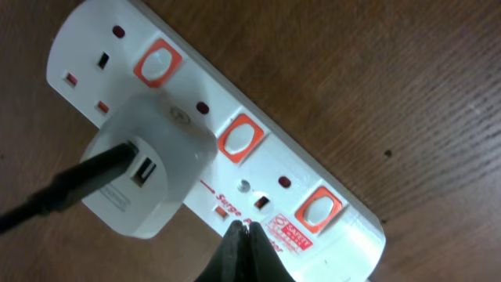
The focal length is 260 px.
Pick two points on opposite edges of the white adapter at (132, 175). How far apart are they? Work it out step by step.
True size ~ 6.2 cm
Endpoints: (99, 216), (185, 113)
Size in pixels = sqrt((185 - 99)**2 + (216 - 113)**2) = 134 px
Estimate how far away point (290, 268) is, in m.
0.14
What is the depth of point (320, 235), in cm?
13.4
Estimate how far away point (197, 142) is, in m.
0.11
